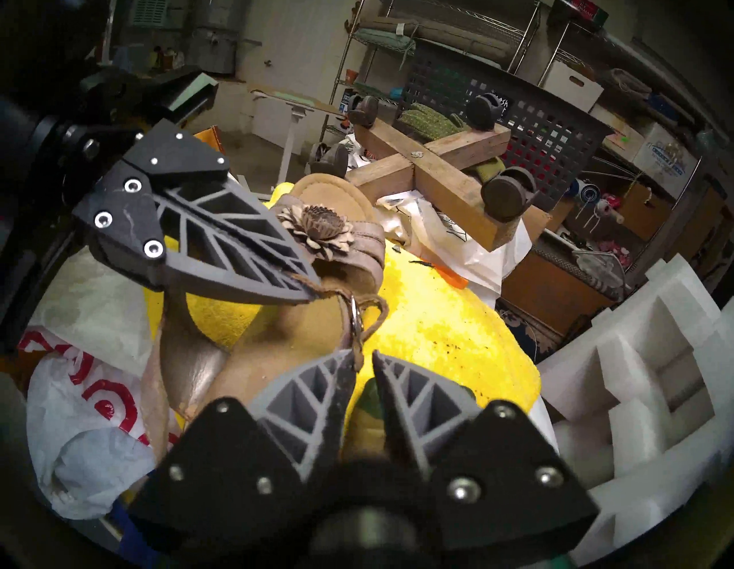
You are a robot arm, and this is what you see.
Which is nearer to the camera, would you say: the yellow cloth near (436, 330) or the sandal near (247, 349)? sandal
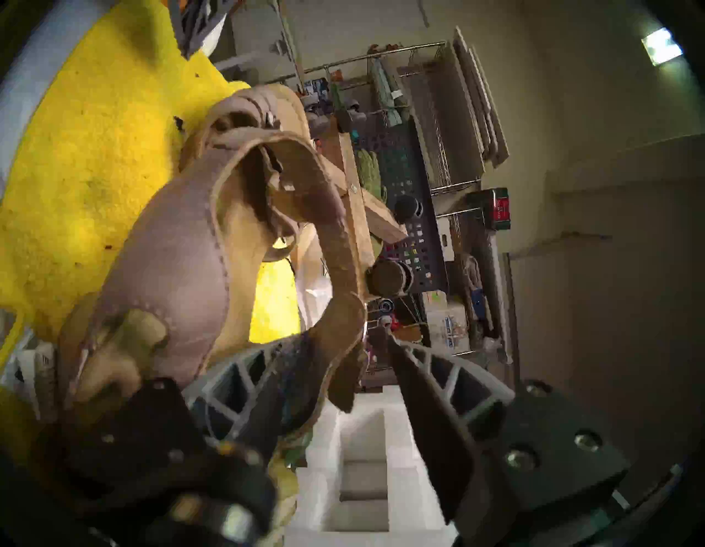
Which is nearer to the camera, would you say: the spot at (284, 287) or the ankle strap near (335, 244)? ankle strap near (335, 244)
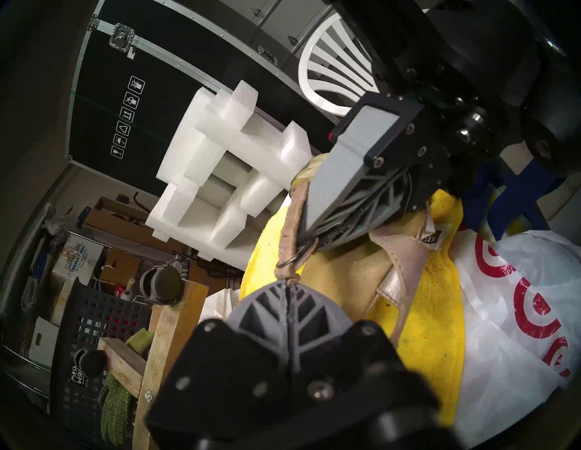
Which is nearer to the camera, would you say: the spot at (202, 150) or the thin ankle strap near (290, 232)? thin ankle strap near (290, 232)
